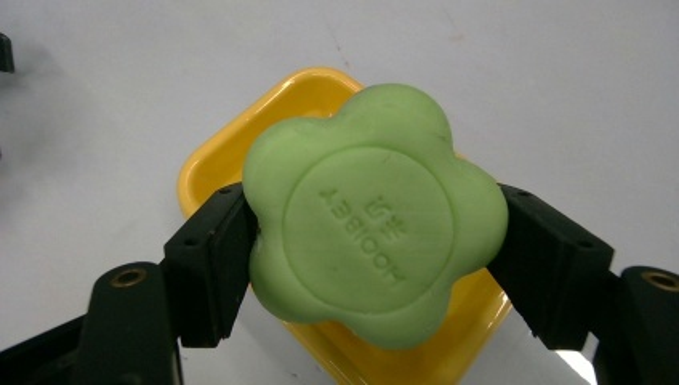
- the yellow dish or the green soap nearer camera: the green soap
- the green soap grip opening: 5.5cm
